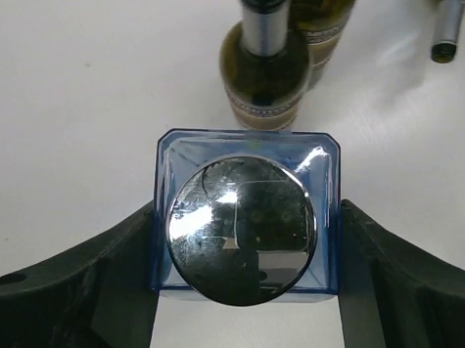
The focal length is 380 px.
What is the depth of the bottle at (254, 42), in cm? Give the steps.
Actual span ≈ 6.2 cm
Endpoints: (223, 42), (305, 42)
Apparent span = 305 − 223 = 82 px
Distance from the camera = focal length × actual span ÷ apparent span = 380 × 6.2 ÷ 82 = 28.7 cm
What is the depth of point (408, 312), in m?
0.071
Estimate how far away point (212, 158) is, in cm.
11.8
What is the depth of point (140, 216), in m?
0.119
